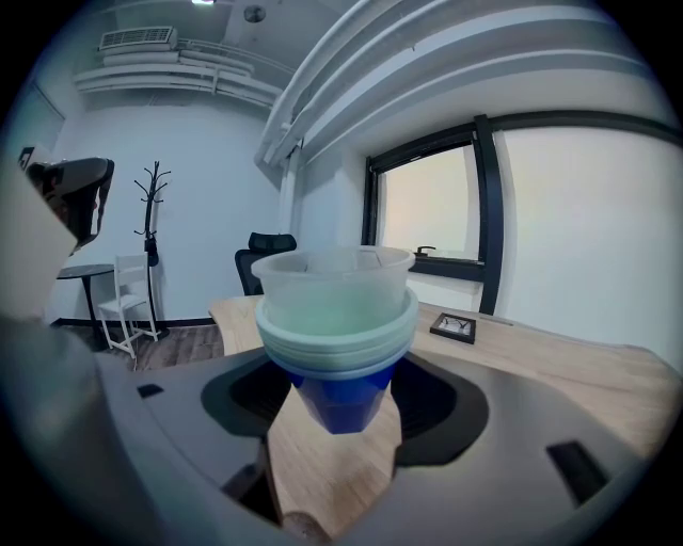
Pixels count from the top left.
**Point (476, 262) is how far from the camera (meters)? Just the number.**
0.700

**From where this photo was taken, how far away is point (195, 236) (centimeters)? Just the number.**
138.8

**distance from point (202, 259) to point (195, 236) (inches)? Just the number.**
10.5

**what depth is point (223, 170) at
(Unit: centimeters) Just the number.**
145.2

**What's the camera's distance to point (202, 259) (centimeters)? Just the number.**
146.3

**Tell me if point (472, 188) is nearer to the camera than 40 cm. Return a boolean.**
false

